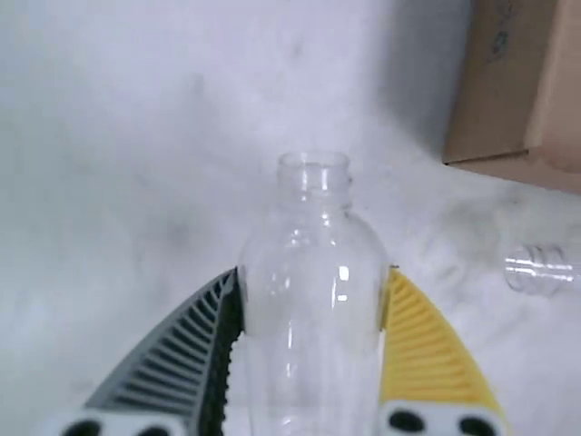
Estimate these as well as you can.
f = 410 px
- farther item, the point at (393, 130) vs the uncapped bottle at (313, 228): The point at (393, 130)
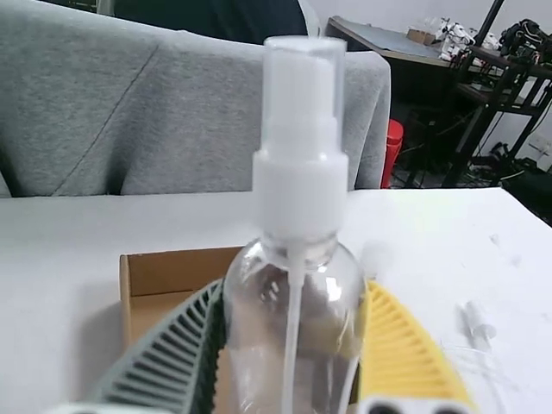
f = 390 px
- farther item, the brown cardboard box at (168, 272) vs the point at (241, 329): The brown cardboard box at (168, 272)
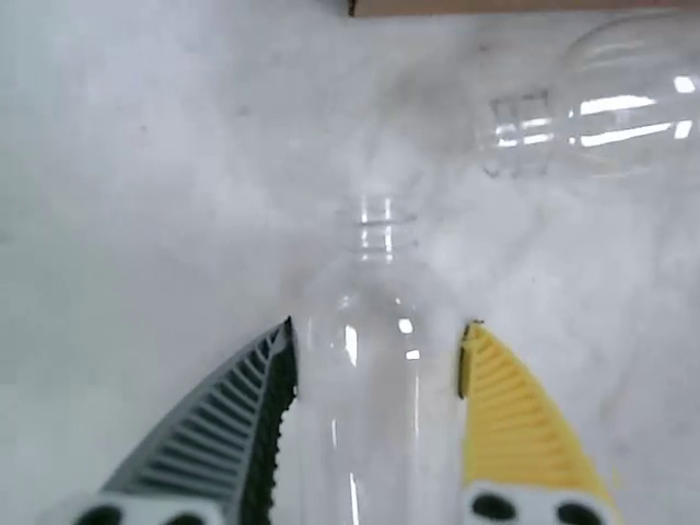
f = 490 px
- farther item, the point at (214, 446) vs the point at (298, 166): The point at (298, 166)
